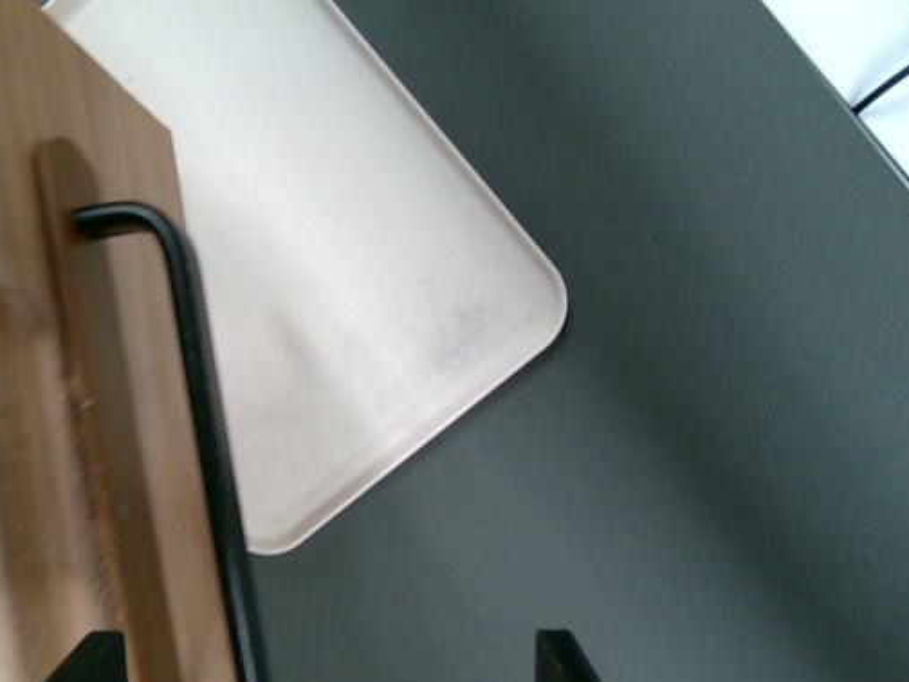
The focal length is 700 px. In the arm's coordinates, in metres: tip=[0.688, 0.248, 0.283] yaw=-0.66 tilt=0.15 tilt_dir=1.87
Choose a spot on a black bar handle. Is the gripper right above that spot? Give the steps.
Black bar handle: pixel (213, 493)
Where the gripper would land: (412, 466)
Offset right in the image ≈ -0.035 m
Offset up in the image ≈ 0.029 m, after correcting for the viewing angle (in raw pixels, the point is below the landing spot)
Image right, in the arm's axes = (cos(yaw), sin(yaw)) = (cos(-0.66), sin(-0.66)) = (0.790, -0.613)
Image up, in the arm's axes = (-sin(yaw), cos(yaw)) = (0.613, 0.790)
Move = offset right · image right + offset up · image up = -0.035 · (0.790, -0.613) + 0.029 · (0.613, 0.790) = (-0.010, 0.044) m
New position = tip + move = (0.688, 0.248) + (-0.010, 0.044) = (0.678, 0.292) m
Distance to move = √((-0.010)² + 0.044²) = 0.045 m
Lined up (within 0.02 m)? 0.045 ≥ 0.02, so no
